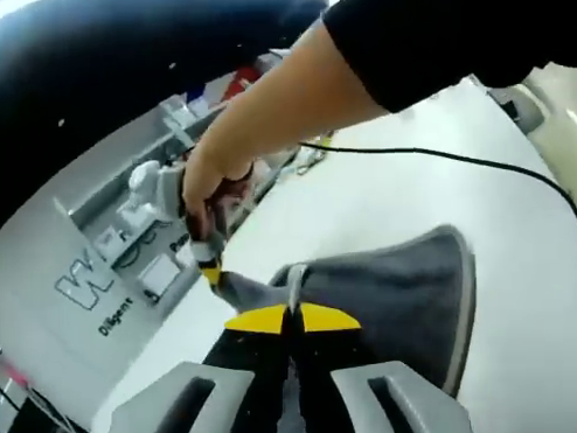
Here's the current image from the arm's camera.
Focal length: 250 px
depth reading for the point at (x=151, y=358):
64cm
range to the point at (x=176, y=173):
26cm
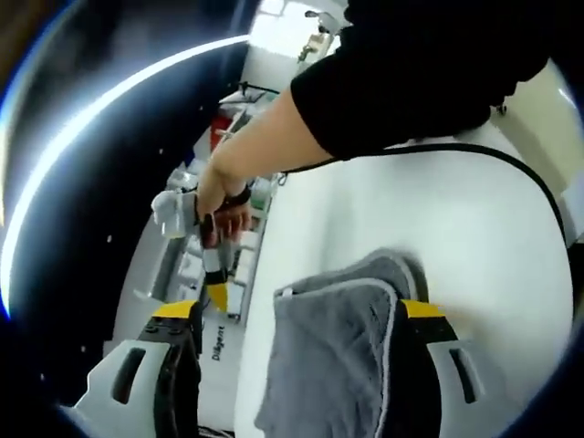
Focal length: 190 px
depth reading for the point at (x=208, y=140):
391cm
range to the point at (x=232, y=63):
368cm
